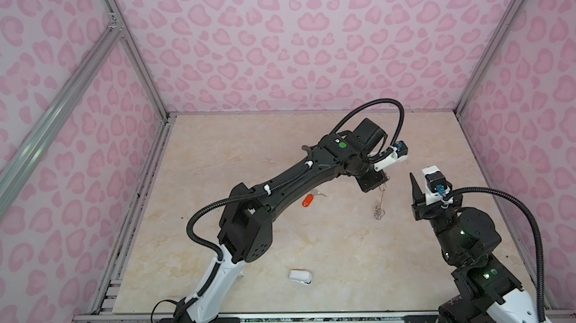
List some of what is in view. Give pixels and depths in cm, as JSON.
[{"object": "diagonal aluminium frame bar", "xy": [103, 46], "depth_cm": 85.5}]
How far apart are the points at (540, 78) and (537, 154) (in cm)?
21.7
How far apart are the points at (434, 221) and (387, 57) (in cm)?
62.8
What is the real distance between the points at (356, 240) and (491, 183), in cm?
54.9
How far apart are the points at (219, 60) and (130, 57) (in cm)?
28.4
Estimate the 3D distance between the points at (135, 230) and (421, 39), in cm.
109.0
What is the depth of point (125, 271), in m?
0.86
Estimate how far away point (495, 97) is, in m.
1.05
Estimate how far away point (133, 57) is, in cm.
102.6
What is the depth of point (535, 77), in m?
0.89
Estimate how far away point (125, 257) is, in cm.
89.6
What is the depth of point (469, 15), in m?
0.95
